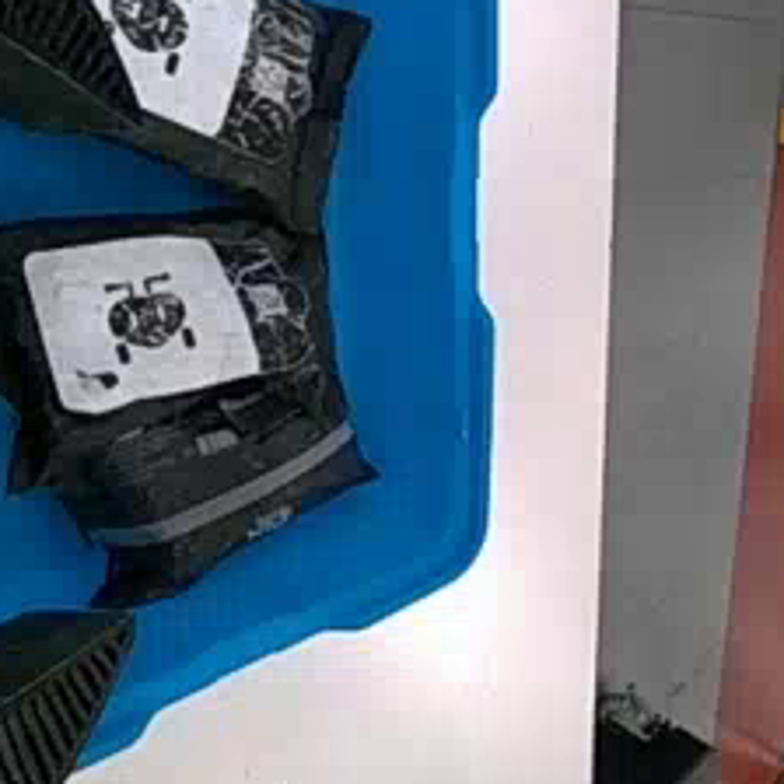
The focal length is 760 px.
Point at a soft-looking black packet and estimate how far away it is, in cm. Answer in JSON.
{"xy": [145, 323], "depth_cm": 24.6}
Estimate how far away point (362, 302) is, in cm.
34.5
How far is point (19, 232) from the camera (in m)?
0.229
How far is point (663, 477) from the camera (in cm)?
213.2
